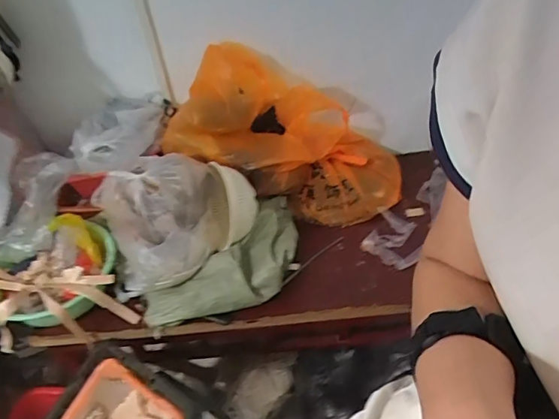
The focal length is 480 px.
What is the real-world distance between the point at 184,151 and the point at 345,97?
1.576ft

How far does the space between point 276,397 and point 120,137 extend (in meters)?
0.859

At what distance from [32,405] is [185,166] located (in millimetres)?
854

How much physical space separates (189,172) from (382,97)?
2.053 ft

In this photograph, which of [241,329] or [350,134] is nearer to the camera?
[241,329]

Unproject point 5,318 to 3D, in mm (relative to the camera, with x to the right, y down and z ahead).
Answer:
(-628, 251, 1107)

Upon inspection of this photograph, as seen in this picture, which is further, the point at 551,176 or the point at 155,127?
the point at 155,127

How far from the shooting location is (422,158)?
4.872 feet

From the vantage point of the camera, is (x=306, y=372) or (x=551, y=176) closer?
(x=551, y=176)

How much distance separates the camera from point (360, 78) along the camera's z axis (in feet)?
4.488

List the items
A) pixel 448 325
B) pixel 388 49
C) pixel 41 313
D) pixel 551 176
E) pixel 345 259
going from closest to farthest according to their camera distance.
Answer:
1. pixel 551 176
2. pixel 448 325
3. pixel 41 313
4. pixel 345 259
5. pixel 388 49

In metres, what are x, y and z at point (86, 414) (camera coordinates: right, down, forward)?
(-0.447, 0.475, 1.119)

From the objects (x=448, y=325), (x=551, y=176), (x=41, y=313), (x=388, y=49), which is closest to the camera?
(x=551, y=176)

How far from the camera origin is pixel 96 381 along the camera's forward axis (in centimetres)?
114.3

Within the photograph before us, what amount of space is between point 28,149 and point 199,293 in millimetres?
628

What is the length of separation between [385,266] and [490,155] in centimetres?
98.4

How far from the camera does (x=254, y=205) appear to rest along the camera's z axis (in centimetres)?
124.7

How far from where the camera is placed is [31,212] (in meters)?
1.211

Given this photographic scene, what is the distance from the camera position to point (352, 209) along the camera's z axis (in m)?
1.373

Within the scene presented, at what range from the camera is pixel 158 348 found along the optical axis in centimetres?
126.5

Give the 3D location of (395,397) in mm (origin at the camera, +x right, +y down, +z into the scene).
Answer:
(133, 215, 551)

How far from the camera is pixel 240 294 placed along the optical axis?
1145mm

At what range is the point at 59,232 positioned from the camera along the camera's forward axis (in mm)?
1223
